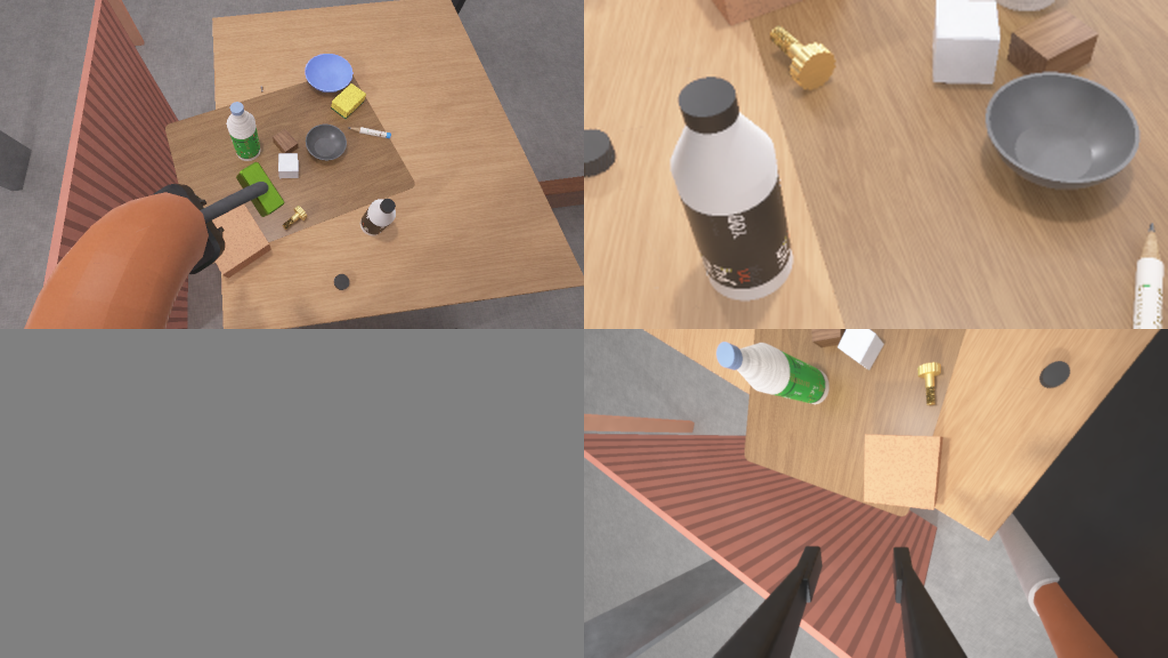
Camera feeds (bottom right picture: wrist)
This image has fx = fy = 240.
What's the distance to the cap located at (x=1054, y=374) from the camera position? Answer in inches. about 14.3 in
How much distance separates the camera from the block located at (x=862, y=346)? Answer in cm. about 40.8 cm
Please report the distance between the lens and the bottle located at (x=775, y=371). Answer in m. about 0.356 m
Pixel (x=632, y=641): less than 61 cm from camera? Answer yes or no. no
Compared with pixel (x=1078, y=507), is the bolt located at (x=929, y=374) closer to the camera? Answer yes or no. yes
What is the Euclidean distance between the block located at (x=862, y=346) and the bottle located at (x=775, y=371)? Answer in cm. about 15.3 cm
